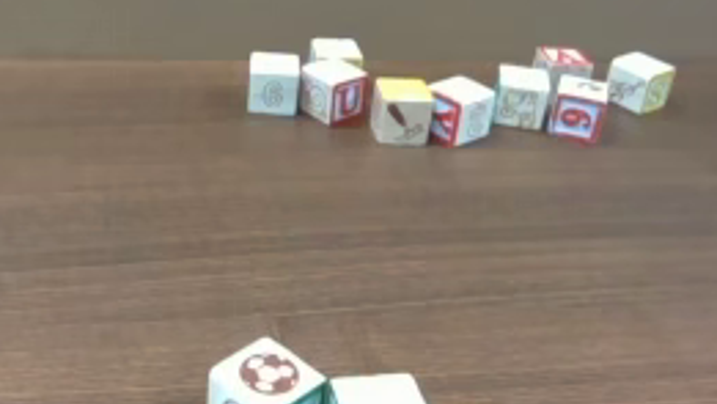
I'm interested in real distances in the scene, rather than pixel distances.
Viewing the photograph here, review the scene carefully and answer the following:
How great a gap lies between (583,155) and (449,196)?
0.11 meters

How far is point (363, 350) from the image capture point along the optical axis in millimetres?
380

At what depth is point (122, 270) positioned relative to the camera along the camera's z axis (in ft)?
1.32

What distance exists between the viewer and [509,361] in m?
0.39

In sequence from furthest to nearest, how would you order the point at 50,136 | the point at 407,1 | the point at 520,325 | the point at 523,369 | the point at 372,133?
the point at 407,1 > the point at 372,133 > the point at 50,136 > the point at 520,325 > the point at 523,369

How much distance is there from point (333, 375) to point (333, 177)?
0.518ft

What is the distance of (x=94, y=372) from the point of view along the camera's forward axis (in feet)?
1.14

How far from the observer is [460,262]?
1.460ft

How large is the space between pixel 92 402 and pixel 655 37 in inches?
20.78

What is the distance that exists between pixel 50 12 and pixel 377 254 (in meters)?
0.30

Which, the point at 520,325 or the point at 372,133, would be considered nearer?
the point at 520,325

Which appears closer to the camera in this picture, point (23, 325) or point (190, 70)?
point (23, 325)

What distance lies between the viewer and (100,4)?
1.909 ft

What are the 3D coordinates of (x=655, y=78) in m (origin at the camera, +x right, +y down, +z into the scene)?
(0.192, -0.082, 0.609)

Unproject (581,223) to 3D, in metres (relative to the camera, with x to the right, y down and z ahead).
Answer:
(0.115, 0.011, 0.490)

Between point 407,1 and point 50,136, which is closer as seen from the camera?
point 50,136

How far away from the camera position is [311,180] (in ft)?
1.62

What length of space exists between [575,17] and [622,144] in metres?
0.14

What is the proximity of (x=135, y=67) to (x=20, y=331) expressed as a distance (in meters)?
0.27

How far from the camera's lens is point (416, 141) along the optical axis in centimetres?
54.2

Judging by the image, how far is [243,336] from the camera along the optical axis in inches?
14.86

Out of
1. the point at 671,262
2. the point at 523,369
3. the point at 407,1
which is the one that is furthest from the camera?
the point at 407,1

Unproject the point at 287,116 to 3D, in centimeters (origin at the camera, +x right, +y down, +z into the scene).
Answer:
(-4.6, -5.3, 55.5)
